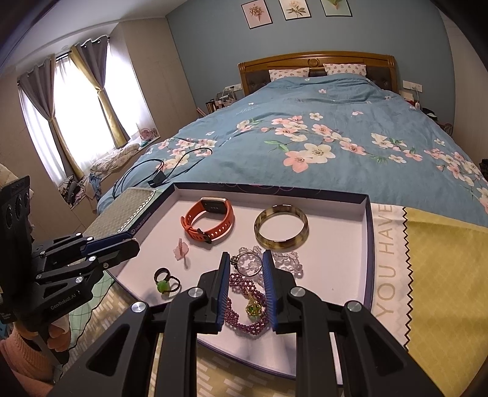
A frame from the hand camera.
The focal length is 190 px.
[request] Give me the depth of the green stone at (163, 285).
[reply] approx. 17.9 centimeters
[request] Not the length, the width: how wide is the red smartwatch?
[reply] approx. 6.6 centimeters
[request] How far is the red smartwatch from where the picture was taken?
[reply] approx. 25.1 centimeters
